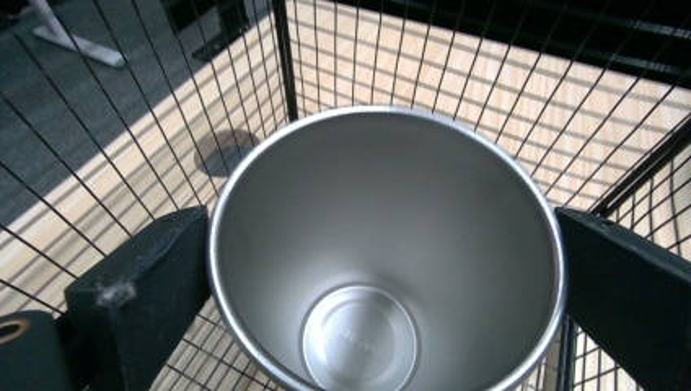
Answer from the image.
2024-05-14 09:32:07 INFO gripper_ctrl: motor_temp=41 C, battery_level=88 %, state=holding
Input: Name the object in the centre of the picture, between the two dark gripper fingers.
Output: It is a silver metal cup, seen from above.
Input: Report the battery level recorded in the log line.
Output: The battery level recorded is 88 %.
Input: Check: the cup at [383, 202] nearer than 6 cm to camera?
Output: nope
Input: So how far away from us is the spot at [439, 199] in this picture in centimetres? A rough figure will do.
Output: approximately 12 cm
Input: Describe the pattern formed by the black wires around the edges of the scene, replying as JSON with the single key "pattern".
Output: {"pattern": "grid"}
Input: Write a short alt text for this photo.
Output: A robot gripper holds an empty metal cup inside a black wire basket.
